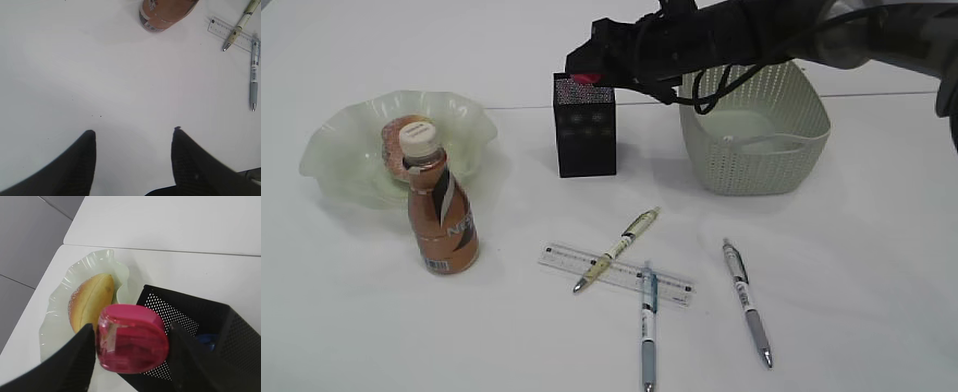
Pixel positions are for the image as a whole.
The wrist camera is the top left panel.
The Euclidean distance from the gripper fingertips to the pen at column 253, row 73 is 349 millimeters.
